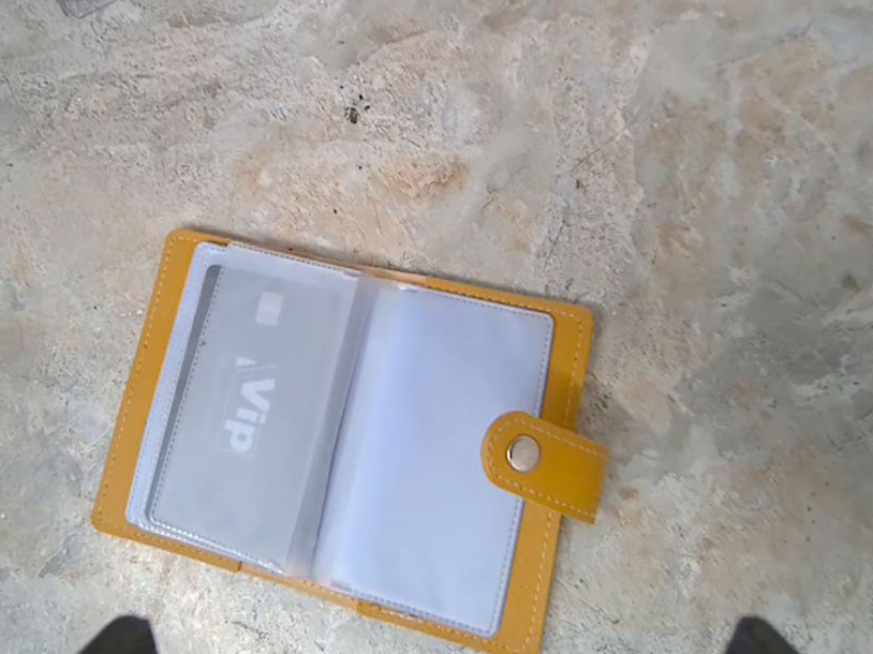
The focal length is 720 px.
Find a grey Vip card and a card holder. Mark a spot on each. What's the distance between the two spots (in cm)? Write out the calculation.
Grey Vip card: pixel (270, 366), depth ≈ 25.1 cm
Card holder: pixel (327, 392), depth ≈ 24.4 cm
Offset across the image ≈ 2.2 cm
Depth offset = 25.1 - 24.4 = 0.7 cm
Straight-line distance = √(offset across the image² + depth offset²) = √(2.2² + 0.7²) = 2.3 cm
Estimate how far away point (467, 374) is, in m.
0.240
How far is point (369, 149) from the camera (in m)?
0.271
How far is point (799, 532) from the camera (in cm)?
21.8
